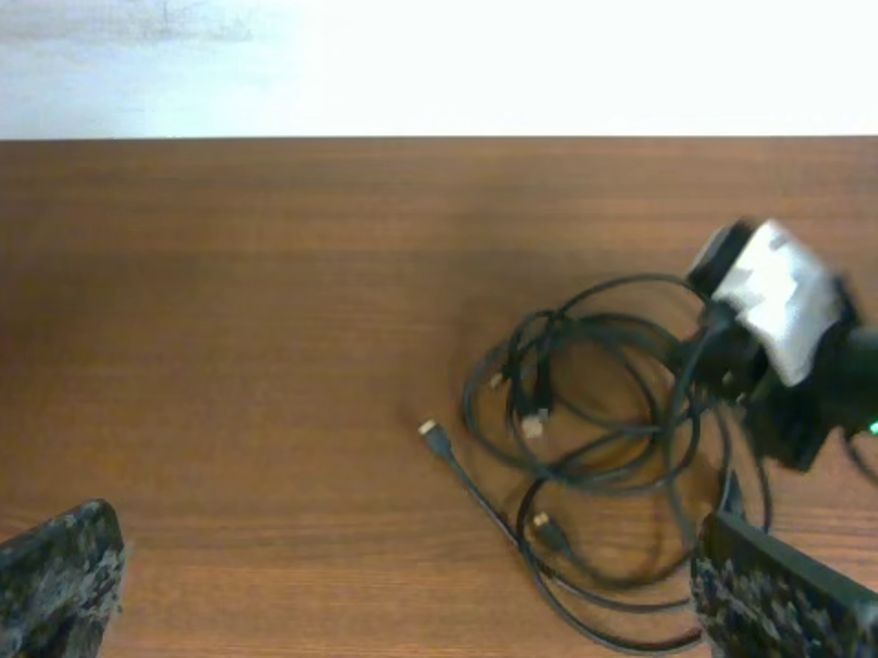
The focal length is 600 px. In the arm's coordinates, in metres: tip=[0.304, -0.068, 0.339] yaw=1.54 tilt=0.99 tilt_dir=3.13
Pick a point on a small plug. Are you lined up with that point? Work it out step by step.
Small plug: at (550, 536)
Spot straight below the gripper: (428, 643)
Gap right in the image ≈ 0.089 m
Gap up in the image ≈ 0.070 m
Image right, in the arm's axes = (cos(yaw), sin(yaw)) = (cos(1.54), sin(1.54)) = (0.031, 1.000)
Image up, in the arm's axes = (-sin(yaw), cos(yaw)) = (-1.000, 0.031)
Move = gap right × image right + gap up × image up = 0.089 × (0.031, 1.000) + 0.070 × (-1.000, 0.031) = (-0.067, 0.091) m
Goal = tip + move = (0.304, -0.068) + (-0.067, 0.091) = (0.237, 0.023) m
Length of the move = √((-0.067)² + 0.091²) = 0.113 m
Lined up (within 0.02 m)? 0.113 ≥ 0.02, so no
